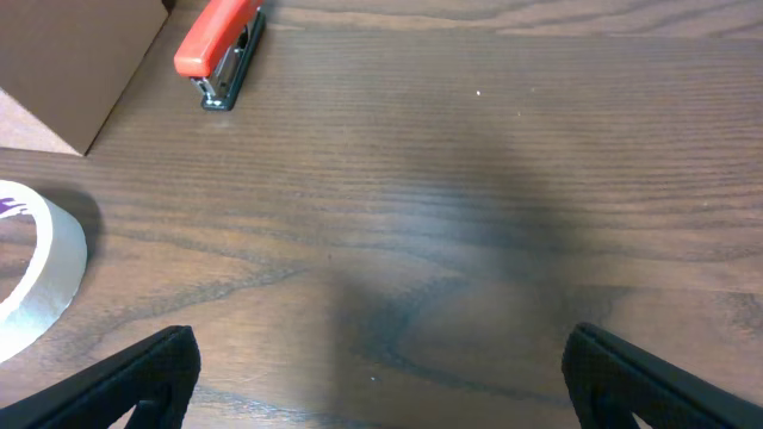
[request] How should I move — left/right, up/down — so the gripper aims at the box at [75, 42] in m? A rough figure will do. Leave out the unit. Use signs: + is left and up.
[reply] [+0.17, +0.07]
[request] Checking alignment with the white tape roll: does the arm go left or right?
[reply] left
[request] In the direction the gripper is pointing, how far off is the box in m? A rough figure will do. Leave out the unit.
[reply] 0.16
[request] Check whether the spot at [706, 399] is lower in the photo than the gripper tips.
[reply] yes
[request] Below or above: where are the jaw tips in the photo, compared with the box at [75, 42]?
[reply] below
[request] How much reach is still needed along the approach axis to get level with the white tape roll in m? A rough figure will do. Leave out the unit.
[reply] 0.07
